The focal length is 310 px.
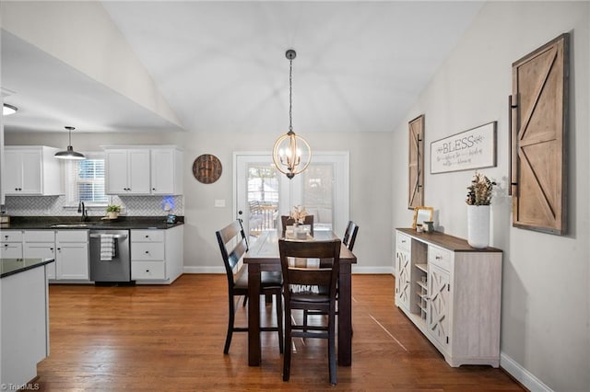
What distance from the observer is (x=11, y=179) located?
4.68 metres

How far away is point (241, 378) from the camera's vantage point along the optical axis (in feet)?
7.54

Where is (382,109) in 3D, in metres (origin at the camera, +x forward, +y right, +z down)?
(4.43, 1.24, -1.24)

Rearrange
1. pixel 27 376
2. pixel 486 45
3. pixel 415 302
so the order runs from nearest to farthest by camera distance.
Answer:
pixel 27 376, pixel 486 45, pixel 415 302

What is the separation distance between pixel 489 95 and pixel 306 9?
5.86 ft

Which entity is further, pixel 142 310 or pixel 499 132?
pixel 142 310

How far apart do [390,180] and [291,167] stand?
2.49 metres

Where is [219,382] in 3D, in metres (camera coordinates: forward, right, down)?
(2.25, -0.55, 1.36)

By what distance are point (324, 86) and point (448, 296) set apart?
2.83m

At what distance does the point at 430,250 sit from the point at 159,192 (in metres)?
3.90

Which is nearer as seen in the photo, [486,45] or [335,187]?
[486,45]

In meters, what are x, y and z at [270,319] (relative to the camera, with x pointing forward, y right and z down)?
(3.31, -0.26, 1.32)

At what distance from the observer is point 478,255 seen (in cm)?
243

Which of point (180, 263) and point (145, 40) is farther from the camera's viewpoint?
point (180, 263)

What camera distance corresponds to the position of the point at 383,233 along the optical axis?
5.08m

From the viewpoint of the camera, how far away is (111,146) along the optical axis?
15.5 feet

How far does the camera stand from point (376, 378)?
230 centimetres

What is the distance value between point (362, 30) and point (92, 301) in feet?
14.6

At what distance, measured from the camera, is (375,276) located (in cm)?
495

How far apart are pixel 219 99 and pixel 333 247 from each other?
297 centimetres

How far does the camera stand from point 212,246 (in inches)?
200

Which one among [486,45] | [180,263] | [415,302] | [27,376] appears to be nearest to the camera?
[27,376]

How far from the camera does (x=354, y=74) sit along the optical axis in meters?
3.77
